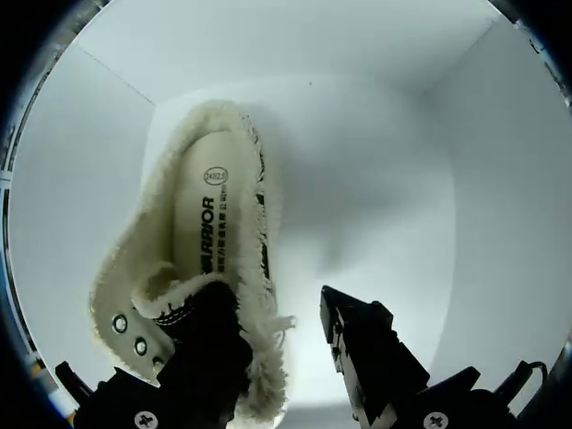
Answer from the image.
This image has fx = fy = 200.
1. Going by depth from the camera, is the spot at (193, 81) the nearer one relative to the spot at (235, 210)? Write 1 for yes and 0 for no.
0
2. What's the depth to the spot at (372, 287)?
around 13.2 centimeters
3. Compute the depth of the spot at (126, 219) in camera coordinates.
around 12.5 centimeters
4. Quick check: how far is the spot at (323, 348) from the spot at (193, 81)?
around 25.8 centimeters
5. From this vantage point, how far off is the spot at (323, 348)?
around 13.2 centimeters
